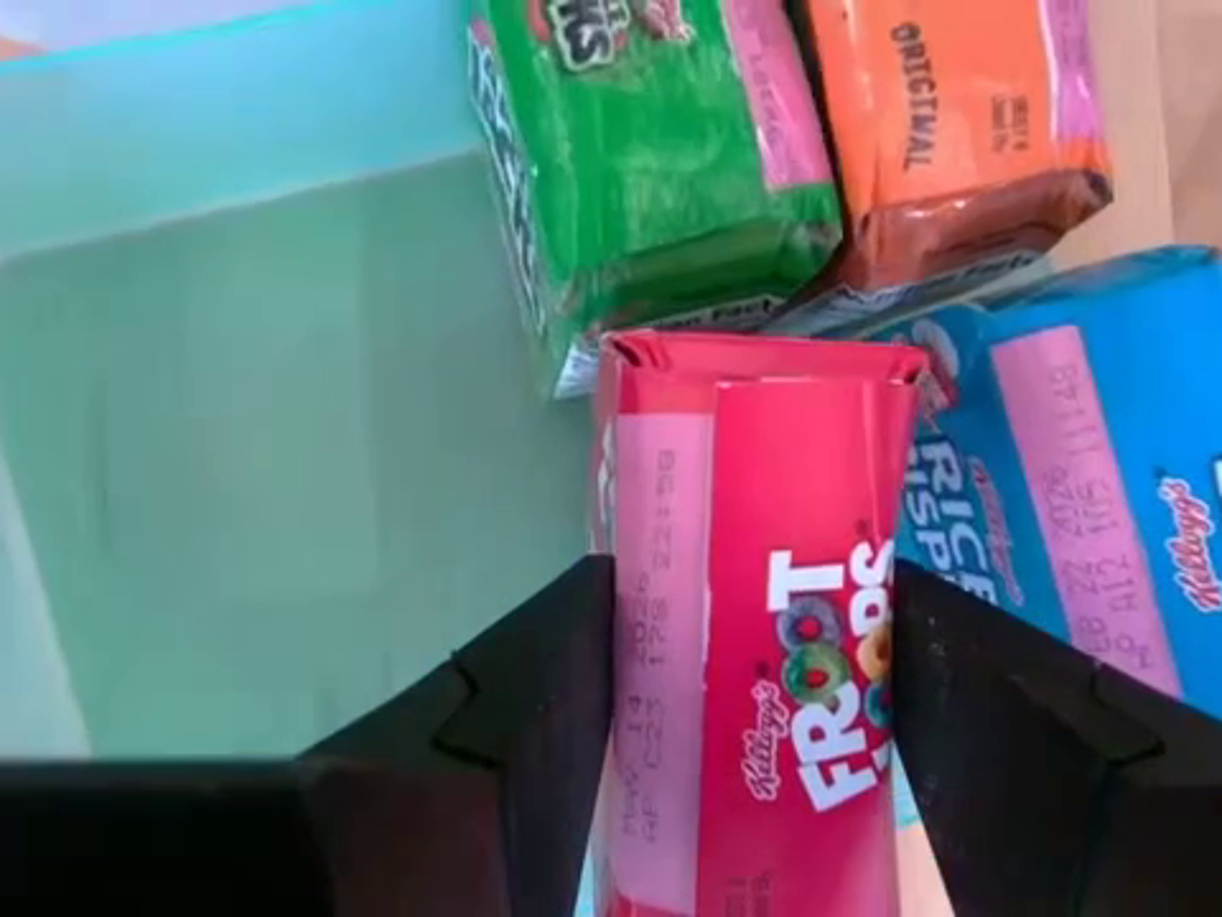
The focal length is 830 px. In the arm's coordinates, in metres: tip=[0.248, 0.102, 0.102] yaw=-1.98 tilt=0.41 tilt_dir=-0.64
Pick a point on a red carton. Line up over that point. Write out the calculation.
Red carton: at (757, 424)
Spot straight below the gripper: (754, 593)
Offset right in the picture ~ -0.003 m
Offset up in the picture ~ 0.022 m
Picture right, in the arm's axes = (cos(yaw), sin(yaw)) = (cos(-1.98), sin(-1.98)) = (-0.398, -0.917)
Picture up, in the arm's axes = (-sin(yaw), cos(yaw)) = (0.917, -0.398)
Move = offset right * picture right + offset up * picture up = -0.003 * (-0.398, -0.917) + 0.022 * (0.917, -0.398) = (0.021, -0.006) m
Target = tip + move = (0.248, 0.102) + (0.021, -0.006) = (0.269, 0.096) m
Length of the move = sqrt(0.021**2 + (-0.006)**2) = 0.022 m
Lined up to begin with (within 0.02 m)? 0.022 >= 0.02, so no
